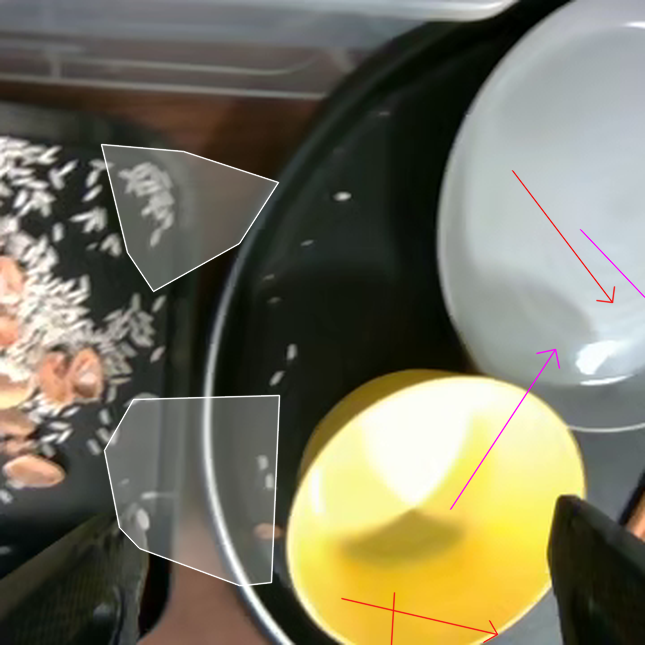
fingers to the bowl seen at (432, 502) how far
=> 0.183 m
